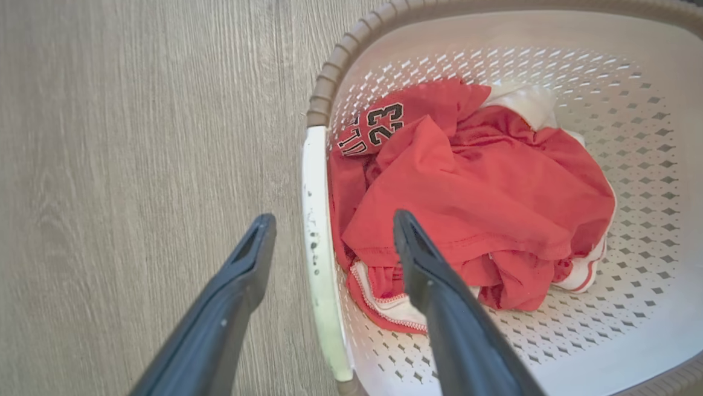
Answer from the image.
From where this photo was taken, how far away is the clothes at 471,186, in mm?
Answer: about 219 millimetres
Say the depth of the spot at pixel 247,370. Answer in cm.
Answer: about 28.7 centimetres
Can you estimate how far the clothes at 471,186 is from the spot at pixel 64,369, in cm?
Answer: about 39.4 centimetres
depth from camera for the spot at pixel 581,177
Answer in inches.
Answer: about 10.6 inches
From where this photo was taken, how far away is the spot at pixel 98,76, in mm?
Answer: about 251 millimetres
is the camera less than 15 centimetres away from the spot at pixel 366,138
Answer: no
